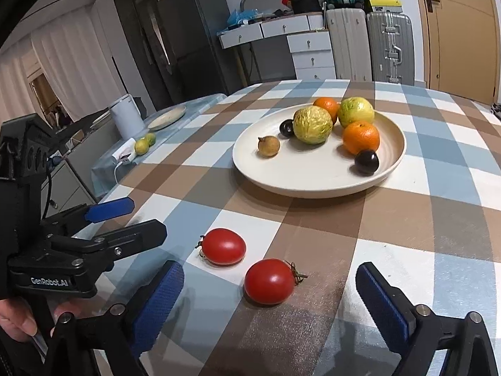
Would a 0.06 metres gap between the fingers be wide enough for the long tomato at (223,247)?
Yes
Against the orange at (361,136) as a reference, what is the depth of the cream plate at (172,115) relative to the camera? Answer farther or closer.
farther
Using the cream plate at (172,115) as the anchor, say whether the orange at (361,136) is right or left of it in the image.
right
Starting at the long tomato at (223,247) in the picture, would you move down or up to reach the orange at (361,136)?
up
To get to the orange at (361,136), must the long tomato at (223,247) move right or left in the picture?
right
